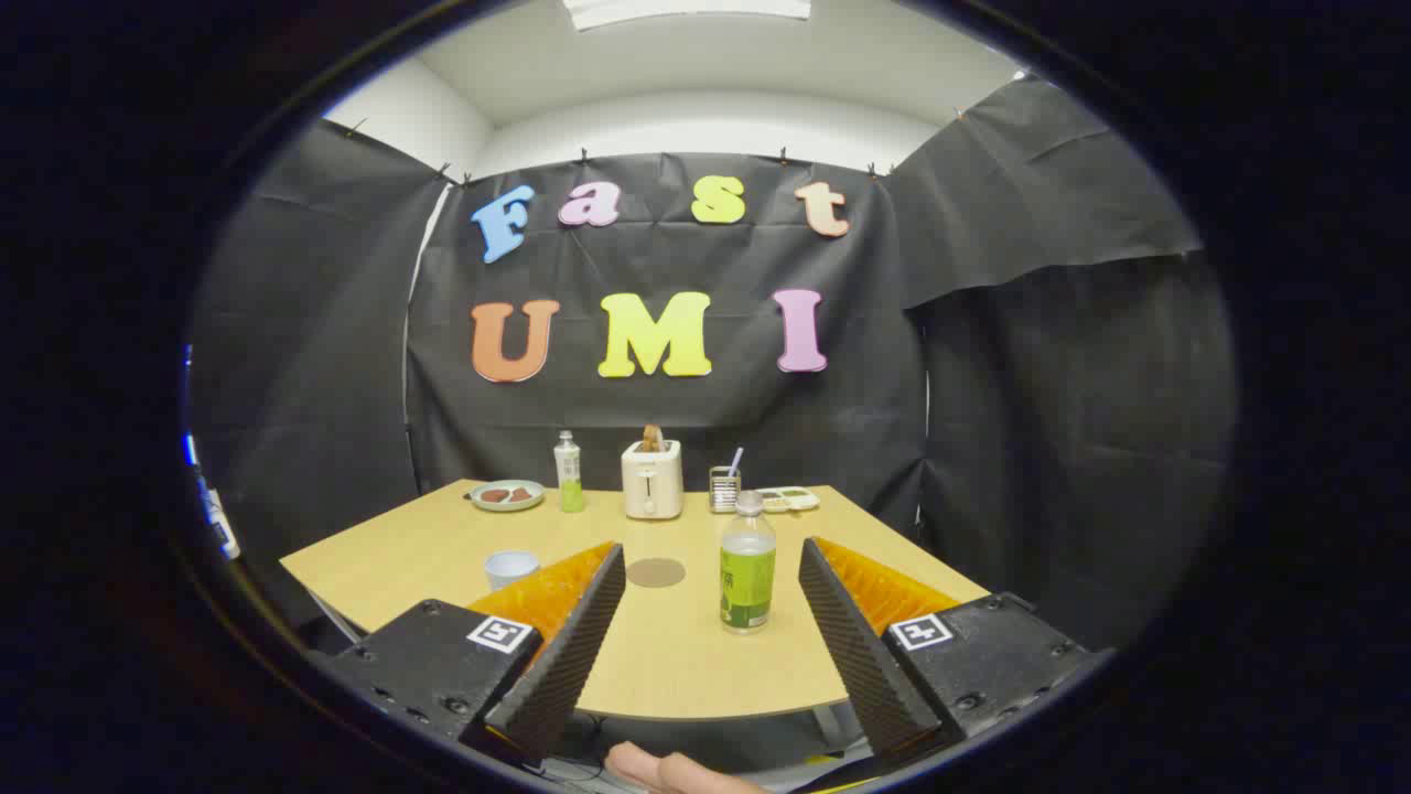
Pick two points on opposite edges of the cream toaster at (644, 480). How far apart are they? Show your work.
True size ≈ 13.2 cm
Edge pixels: (623, 481), (682, 479)
Size in the image = √((682 - 623)² + (481 - 479)²) = 59 px
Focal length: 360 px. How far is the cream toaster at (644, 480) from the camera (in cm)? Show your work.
Depth = focal length × true size / size in the image = 360 × 13.2 / 59 = 80.5 cm
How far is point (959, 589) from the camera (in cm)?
34.0
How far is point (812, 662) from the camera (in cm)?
27.2
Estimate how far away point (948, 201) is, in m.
0.75
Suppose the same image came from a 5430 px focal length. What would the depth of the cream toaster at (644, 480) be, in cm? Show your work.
Depth = focal length × true size / size in the image = 5430 × 13.2 / 59 = 1214.8 cm
